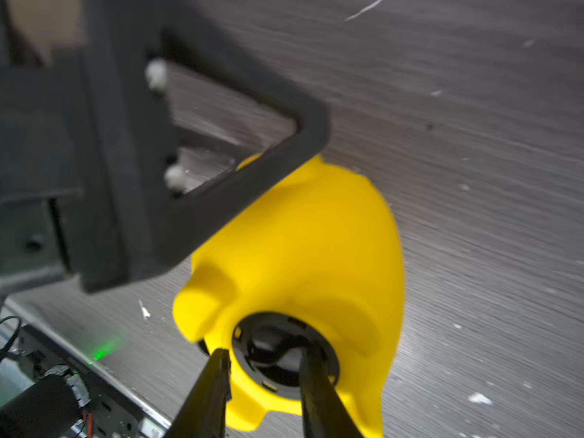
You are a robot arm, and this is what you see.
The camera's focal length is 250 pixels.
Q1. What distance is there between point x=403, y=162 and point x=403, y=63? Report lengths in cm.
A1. 5.3 centimetres

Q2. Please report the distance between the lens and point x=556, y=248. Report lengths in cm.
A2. 14.8 centimetres

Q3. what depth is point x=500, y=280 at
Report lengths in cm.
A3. 15.7 centimetres

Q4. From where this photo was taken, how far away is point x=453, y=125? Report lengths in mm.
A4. 149 millimetres

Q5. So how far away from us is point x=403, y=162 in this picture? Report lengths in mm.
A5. 158 millimetres

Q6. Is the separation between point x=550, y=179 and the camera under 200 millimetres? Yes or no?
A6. yes

